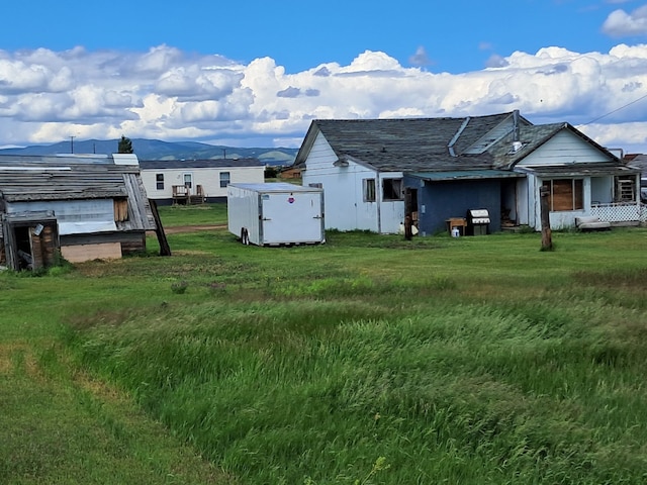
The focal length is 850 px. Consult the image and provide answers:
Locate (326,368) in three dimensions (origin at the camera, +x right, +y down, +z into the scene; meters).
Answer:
(0.02, 1.22, 8.27)

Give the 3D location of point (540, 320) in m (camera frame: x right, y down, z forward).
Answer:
(2.79, 1.01, 10.96)

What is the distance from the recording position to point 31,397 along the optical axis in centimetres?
741

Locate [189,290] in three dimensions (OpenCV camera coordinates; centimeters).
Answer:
(-237, 85, 1508)

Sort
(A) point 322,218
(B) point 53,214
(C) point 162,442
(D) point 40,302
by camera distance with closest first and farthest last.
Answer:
1. (C) point 162,442
2. (D) point 40,302
3. (B) point 53,214
4. (A) point 322,218

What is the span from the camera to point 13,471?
18.4ft

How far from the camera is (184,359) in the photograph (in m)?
8.48

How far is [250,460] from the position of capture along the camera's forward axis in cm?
602

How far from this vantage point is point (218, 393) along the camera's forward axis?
7410 mm

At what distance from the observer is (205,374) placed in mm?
8180

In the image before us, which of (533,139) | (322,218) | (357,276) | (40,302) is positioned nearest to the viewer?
(40,302)

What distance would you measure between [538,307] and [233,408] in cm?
580

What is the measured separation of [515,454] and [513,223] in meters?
26.7

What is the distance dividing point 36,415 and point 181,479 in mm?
1917

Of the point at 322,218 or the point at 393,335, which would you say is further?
the point at 322,218

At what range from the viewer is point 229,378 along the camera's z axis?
7898mm

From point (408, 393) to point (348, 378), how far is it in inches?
24.8

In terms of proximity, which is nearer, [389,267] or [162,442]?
[162,442]

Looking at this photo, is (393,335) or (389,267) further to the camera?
(389,267)

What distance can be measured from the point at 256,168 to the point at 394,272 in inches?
1653

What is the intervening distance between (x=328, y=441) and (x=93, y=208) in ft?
61.8

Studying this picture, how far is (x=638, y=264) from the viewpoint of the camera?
19.0 m

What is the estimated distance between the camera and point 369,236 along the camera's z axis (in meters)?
30.5
